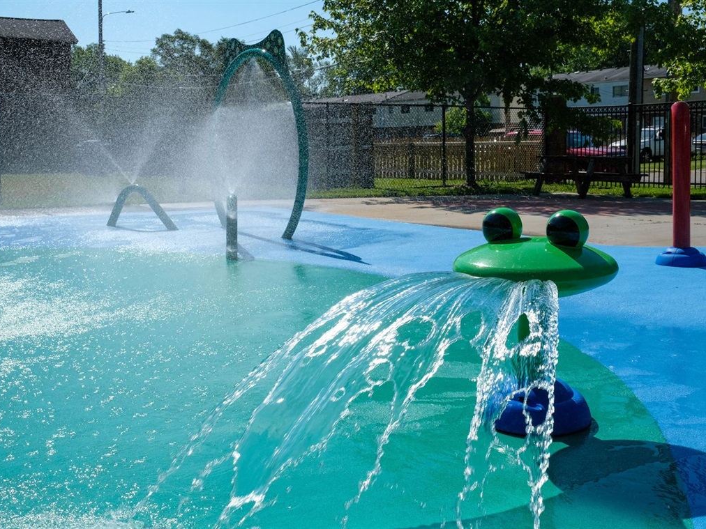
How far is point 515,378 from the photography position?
3.78 meters

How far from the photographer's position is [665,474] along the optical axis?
10.6 feet

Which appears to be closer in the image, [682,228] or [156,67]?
[682,228]

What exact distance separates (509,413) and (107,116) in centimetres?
2790

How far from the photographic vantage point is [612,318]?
604cm

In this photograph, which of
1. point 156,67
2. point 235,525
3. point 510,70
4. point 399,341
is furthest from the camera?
point 156,67

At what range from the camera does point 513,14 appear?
682 inches

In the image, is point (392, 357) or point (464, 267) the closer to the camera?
point (464, 267)

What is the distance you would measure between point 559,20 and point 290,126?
11.2m

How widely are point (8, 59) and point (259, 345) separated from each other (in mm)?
38576

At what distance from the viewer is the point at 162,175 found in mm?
28546

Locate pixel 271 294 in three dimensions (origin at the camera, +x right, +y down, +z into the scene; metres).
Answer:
(-0.74, 0.27, 7.14)

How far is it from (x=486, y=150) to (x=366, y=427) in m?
19.1

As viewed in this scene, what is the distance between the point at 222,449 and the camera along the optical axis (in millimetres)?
3624

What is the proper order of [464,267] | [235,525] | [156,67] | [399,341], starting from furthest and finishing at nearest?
[156,67] > [399,341] > [464,267] > [235,525]

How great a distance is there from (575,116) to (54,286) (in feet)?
46.2

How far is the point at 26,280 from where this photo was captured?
8.02 meters

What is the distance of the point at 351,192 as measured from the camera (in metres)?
18.7

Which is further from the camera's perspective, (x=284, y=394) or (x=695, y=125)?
(x=695, y=125)

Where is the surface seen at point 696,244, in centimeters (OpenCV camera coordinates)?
(404, -24, 926)

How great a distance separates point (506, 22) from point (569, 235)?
50.0 feet

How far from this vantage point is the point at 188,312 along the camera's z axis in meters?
6.52

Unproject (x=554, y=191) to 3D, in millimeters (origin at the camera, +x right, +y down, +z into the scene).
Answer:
(4873, -1767, 19026)
